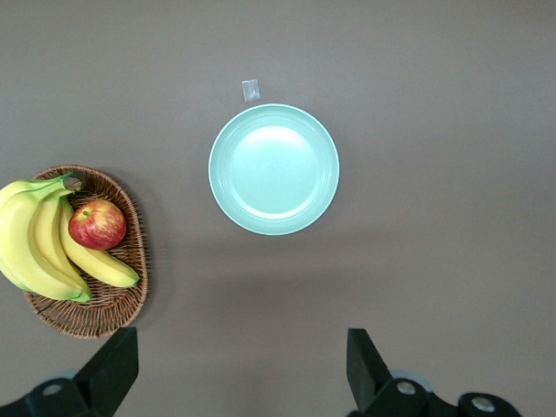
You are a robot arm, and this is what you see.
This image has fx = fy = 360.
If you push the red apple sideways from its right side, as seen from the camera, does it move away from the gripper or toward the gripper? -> away from the gripper
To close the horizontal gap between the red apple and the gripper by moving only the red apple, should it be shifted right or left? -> right
